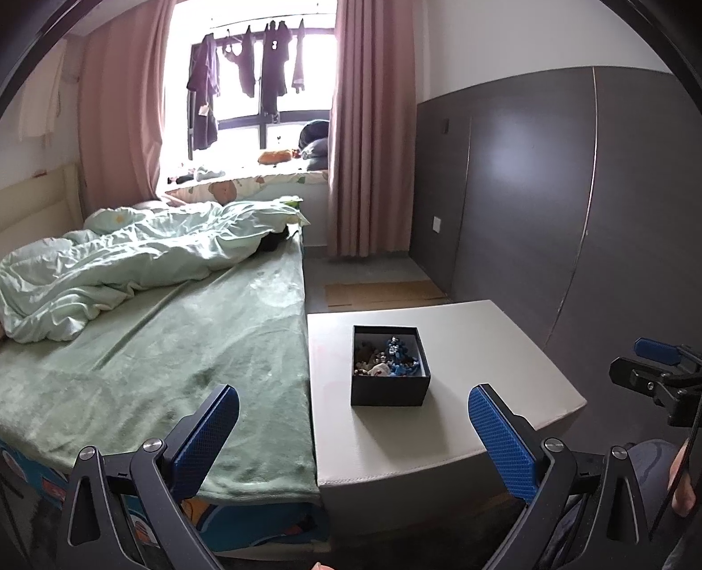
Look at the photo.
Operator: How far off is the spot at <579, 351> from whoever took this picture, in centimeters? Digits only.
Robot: 60.6
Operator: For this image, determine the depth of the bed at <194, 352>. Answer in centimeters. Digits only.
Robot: 42.4
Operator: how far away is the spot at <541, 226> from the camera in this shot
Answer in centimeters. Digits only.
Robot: 76.5
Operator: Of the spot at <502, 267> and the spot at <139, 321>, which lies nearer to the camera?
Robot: spot at <139, 321>
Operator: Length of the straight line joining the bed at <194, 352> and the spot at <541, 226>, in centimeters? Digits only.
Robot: 104.7
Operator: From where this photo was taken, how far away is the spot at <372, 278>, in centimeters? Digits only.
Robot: 172.3
